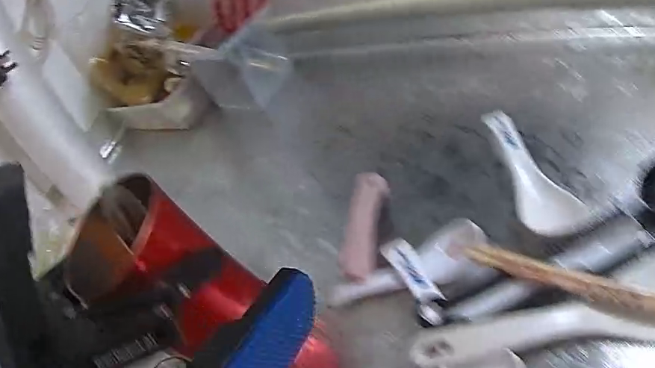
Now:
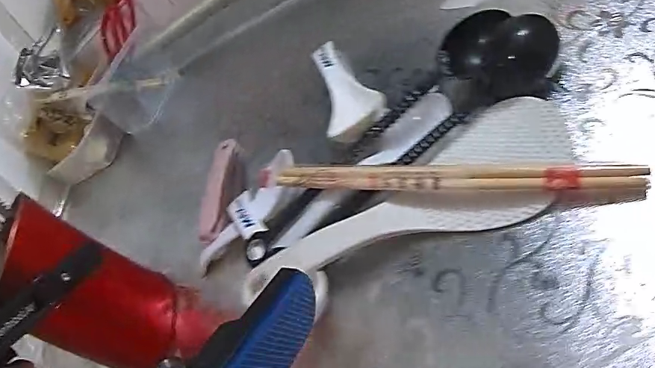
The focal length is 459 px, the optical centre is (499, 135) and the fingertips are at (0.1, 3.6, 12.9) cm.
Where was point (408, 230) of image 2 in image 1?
[599, 332]
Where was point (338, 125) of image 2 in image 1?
[529, 214]
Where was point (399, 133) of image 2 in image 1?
[592, 242]
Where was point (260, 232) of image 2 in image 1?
[436, 295]
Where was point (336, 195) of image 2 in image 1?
[529, 285]
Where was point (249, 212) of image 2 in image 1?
[417, 267]
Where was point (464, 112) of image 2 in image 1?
[652, 240]
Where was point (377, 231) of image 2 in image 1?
[572, 328]
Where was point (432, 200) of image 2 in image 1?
[625, 313]
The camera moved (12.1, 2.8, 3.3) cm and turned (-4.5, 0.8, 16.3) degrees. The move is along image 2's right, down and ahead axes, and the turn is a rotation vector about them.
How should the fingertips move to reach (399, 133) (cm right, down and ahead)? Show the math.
In image 1: (592, 242)
Lens distortion: small
Without the rotation = (592, 242) rotated by (4.5, -0.8, -16.3) degrees = (605, 176)
Shift in x = 605 - 399 = 206 px
Pixels from centre = 605 - 499 = 106 px
Depth = (focal length * move right - pixels from centre * move ahead) / shift = (459 * 12.1 - 106 * 3.3) / 206 = (5553.9 - 349.8) / 206 = 5204.1 / 206 = 25.3 cm
Right of the camera = (x - centre x) * depth / focal length = (399 - 499) * 25.3 / 459 = -5.5 cm
Down from the camera = (y - centre y) * depth / focal length = (133 - 135) * 25.3 / 459 = -0.1 cm
From the fingertips = (right, down, depth) - fingertips = (-5.5, -0.1, 25.3) - (0.1, 3.6, 12.9) = (-5.6, -3.7, 12.4) cm
Would the fingertips close on that exact spot? no
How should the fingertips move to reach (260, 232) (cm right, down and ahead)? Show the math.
In image 1: (436, 295)
Lens distortion: too large to triangulate
Depth by eye: about 23.5 cm
Right of the camera: about -13.8 cm
Down from the camera: about 5.6 cm
From the fingertips = (right, down, depth) - fingertips = (-13.8, 5.6, 23.5) - (0.1, 3.6, 12.9) = (-13.9, 2.0, 10.6) cm
Would the fingertips close on that exact spot? no
